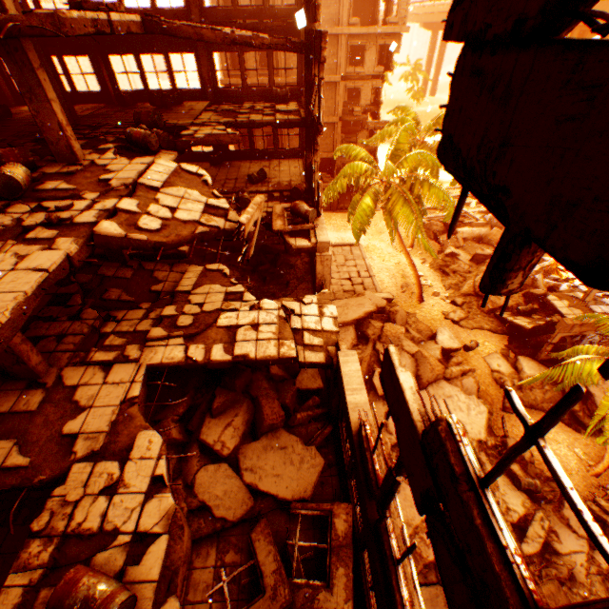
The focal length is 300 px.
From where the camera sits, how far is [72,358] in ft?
24.3

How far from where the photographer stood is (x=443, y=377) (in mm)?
17047

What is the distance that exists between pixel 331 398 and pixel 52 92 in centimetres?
1062

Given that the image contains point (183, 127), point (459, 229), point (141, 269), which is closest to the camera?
point (141, 269)

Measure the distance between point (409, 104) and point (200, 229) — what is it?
9044 cm

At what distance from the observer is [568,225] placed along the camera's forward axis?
1.20 metres

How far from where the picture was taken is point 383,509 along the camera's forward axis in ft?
14.7

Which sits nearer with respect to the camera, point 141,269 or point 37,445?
point 37,445

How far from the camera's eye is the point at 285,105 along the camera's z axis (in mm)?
15508

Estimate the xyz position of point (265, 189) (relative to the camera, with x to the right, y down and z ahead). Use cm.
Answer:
(-186, -554, 1472)

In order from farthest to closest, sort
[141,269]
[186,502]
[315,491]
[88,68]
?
[88,68] > [141,269] > [315,491] > [186,502]

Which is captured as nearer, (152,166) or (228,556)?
(228,556)

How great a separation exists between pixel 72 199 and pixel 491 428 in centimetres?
1988

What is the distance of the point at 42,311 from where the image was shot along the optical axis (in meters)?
8.55

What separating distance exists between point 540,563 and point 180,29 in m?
22.0

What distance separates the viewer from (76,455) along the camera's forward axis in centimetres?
568

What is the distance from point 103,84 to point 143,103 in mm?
1771

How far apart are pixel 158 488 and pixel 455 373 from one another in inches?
635

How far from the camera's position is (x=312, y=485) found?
25.2ft

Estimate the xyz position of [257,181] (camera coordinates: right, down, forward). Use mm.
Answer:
(-2328, -6089, 15047)

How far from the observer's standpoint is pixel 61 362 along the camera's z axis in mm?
7309

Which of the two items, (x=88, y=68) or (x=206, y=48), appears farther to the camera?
(x=88, y=68)

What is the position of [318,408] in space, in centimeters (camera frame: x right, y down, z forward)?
(41, 312, 911)
